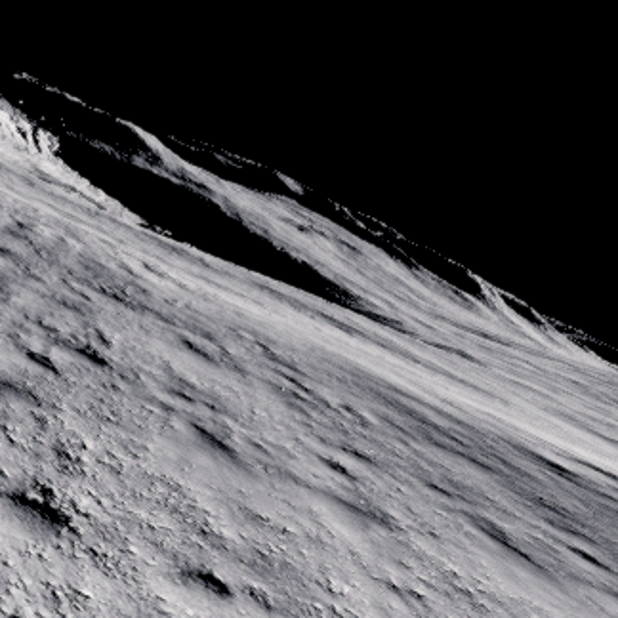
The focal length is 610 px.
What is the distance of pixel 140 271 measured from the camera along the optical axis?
16.7 metres

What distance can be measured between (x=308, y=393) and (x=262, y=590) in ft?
23.1

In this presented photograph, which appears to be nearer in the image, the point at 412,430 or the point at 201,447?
the point at 201,447

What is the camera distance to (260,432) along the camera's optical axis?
8.15 metres

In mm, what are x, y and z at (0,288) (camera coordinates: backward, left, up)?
(-8927, 4816, 322)

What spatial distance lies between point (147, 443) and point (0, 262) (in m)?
6.29

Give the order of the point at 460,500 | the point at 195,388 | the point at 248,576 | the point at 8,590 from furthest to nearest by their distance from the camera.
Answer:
the point at 460,500
the point at 195,388
the point at 248,576
the point at 8,590

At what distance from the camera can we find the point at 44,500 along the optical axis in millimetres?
4144

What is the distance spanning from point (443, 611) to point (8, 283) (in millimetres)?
7901

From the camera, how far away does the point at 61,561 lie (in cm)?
356

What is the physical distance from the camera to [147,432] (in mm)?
6346

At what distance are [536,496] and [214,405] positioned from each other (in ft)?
21.7

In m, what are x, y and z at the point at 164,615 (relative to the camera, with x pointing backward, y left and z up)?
(-3.56, 0.90, -1.94)

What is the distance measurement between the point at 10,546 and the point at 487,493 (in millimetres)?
8544

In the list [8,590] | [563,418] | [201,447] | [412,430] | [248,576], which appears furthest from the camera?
[563,418]

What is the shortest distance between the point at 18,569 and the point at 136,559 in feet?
3.04

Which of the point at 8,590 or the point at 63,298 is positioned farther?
the point at 63,298

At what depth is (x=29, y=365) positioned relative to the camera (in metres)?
6.60

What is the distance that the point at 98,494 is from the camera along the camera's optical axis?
4.60 m

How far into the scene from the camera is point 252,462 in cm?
693

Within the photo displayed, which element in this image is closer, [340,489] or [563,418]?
[340,489]

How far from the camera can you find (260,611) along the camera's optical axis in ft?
13.6

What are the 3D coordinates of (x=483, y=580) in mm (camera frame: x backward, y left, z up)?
(-6740, -1834, -2963)
